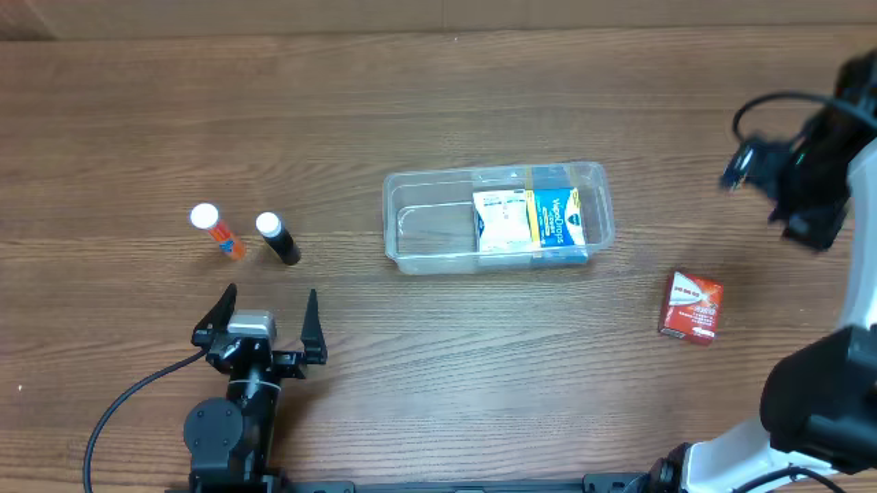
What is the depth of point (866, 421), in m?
0.457
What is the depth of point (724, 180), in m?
0.711
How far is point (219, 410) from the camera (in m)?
0.595
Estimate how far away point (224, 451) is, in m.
0.578
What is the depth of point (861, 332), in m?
0.423
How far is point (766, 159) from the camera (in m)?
0.691
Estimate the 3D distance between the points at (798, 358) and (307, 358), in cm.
49.8
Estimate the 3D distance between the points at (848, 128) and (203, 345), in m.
0.681
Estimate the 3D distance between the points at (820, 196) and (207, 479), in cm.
67.5
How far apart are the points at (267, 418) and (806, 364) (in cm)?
51.4
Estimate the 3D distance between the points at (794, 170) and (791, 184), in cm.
1.5
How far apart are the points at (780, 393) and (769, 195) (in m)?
0.271
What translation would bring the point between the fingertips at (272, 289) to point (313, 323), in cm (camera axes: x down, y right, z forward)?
3.6, 5.9, -4.5
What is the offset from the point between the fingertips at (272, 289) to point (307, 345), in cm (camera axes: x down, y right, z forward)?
6.0, 5.3, -4.9
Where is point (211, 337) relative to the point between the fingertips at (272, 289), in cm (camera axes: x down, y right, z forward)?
4.9, -5.0, -6.3
